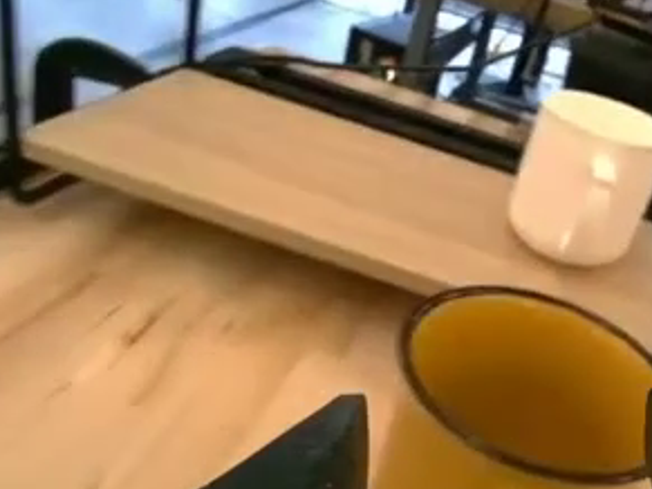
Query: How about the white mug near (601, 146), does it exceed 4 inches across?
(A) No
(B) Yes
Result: (A) No
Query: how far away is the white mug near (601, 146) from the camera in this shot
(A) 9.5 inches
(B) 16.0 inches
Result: (B) 16.0 inches
